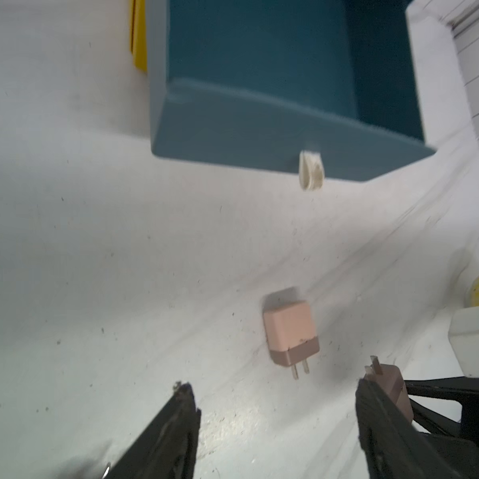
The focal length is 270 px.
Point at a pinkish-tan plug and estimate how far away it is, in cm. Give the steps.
Position in the image: (289, 325)
Opposite edges: (269, 347), (316, 336)
Apparent size = √((316 - 269)² + (347 - 336)²) = 48 px
Real size ≈ 4.5 cm
Distance = focal length × real size / apparent size = 270 × 4.5 / 48 = 25.3 cm
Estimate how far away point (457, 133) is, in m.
0.550
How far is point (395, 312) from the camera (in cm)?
35.4
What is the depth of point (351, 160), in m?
0.184
